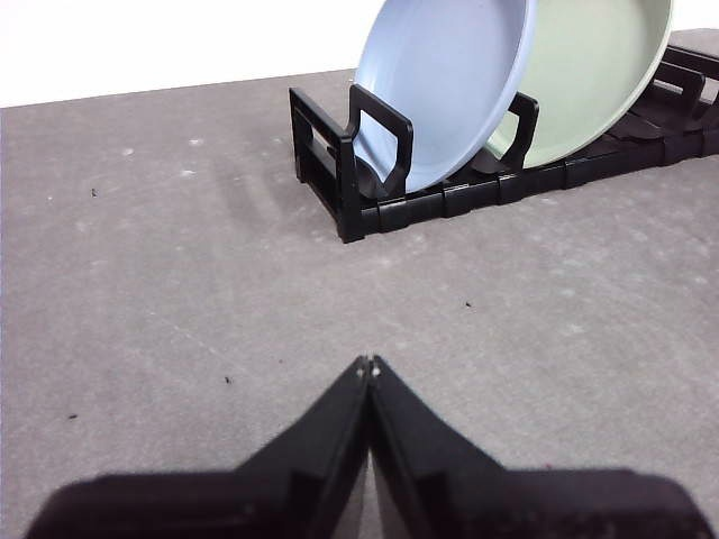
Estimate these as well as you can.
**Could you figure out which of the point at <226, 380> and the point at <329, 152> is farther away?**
The point at <329, 152>.

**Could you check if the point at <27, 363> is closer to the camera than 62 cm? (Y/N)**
Y.

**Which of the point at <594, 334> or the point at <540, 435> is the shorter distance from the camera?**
The point at <540, 435>.

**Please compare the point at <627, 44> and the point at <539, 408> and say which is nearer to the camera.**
The point at <539, 408>.

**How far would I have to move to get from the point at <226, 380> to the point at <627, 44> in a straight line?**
38 cm.

